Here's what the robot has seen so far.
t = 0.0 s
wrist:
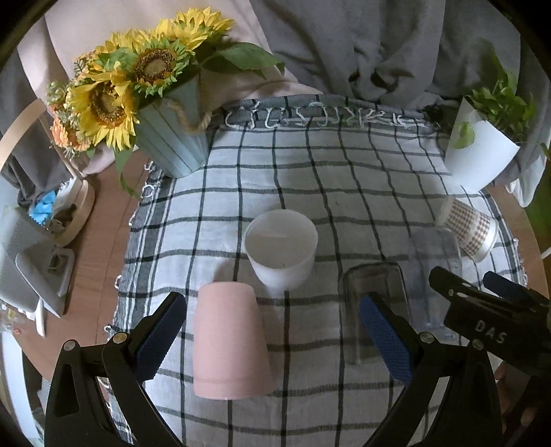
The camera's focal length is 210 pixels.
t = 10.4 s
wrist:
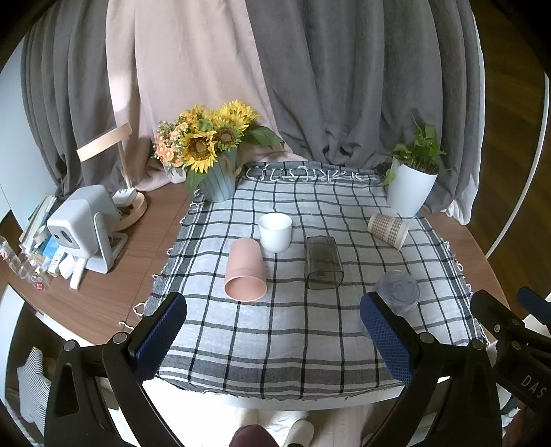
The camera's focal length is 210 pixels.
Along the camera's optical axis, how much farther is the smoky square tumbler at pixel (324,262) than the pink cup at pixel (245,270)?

roughly 7.6 centimetres

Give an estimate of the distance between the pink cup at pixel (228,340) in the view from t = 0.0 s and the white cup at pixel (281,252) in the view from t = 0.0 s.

roughly 8.9 centimetres

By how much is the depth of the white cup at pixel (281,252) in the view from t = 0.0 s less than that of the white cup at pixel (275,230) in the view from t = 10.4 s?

21.7 centimetres

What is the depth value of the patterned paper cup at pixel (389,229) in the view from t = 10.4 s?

roughly 42.7 centimetres

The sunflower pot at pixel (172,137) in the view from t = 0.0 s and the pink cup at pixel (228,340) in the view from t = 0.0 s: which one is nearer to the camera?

the pink cup

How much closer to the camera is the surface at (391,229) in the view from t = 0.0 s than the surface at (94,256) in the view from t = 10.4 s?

15.2 centimetres

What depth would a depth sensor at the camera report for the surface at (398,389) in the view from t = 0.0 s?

roughly 15.8 centimetres

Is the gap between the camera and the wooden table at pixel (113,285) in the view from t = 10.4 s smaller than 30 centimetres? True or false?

false

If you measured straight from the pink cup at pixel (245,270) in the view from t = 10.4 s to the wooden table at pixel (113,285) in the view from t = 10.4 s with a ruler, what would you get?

roughly 34.3 centimetres

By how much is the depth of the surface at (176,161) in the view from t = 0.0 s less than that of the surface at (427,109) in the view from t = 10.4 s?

9.6 centimetres

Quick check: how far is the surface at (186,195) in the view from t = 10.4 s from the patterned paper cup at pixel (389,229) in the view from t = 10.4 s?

roughly 60.0 centimetres

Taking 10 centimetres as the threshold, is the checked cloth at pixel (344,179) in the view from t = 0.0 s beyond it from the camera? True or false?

true

